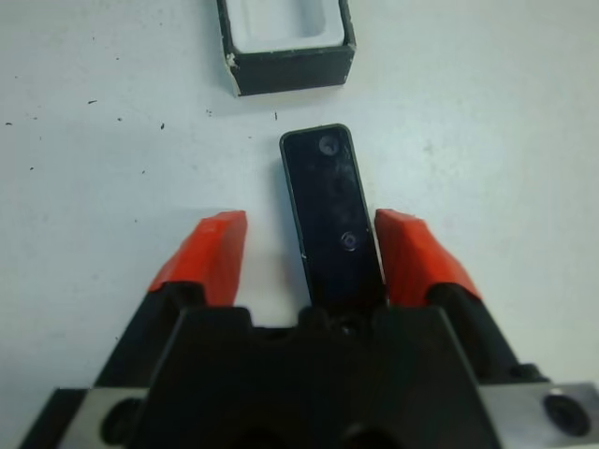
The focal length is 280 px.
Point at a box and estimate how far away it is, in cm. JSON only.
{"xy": [291, 72], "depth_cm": 10.7}
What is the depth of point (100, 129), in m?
0.111
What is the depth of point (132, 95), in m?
0.113
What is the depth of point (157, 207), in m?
0.110
